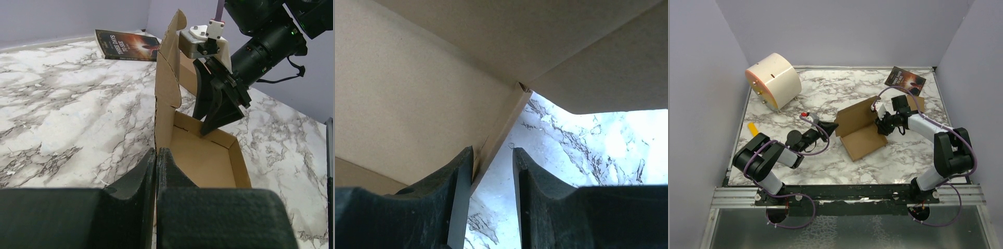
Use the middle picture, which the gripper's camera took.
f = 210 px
How far apart are the jaw tips and the box near (413, 104)? A rough figure will do. roughly 3 inches
